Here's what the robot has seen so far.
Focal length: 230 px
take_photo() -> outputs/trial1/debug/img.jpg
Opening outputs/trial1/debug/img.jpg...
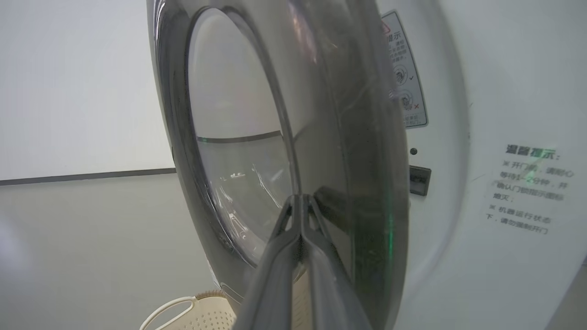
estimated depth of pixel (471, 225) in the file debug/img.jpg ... 123 mm
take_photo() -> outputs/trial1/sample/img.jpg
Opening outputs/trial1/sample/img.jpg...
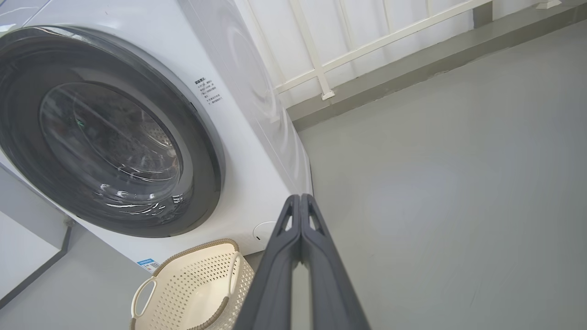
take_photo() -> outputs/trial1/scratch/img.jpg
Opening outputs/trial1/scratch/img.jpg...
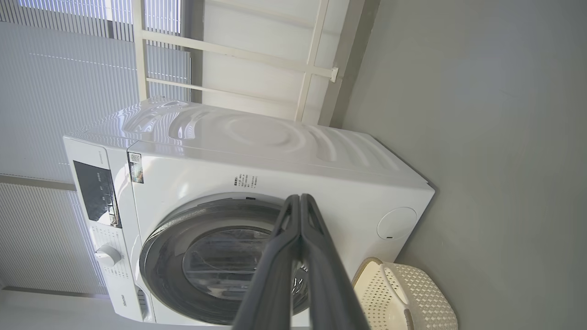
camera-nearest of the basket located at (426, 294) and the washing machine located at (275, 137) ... the basket
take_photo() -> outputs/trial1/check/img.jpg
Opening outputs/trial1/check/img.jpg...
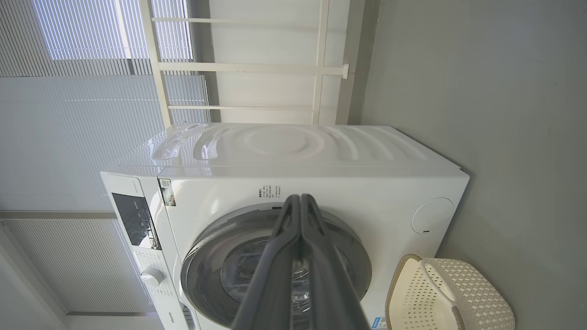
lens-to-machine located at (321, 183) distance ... 454 mm
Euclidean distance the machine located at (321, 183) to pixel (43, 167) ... 1689 mm
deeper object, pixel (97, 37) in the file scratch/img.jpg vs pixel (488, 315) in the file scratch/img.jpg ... pixel (97, 37) in the file scratch/img.jpg
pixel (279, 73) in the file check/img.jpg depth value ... 1071 mm
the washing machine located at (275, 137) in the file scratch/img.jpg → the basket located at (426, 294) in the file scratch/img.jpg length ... 476 mm
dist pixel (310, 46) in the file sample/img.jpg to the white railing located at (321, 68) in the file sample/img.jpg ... 113 mm
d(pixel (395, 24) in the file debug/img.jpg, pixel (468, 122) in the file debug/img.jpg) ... 72 mm
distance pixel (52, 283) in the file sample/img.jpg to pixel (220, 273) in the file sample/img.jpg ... 1231 mm
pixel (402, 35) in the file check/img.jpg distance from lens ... 802 mm
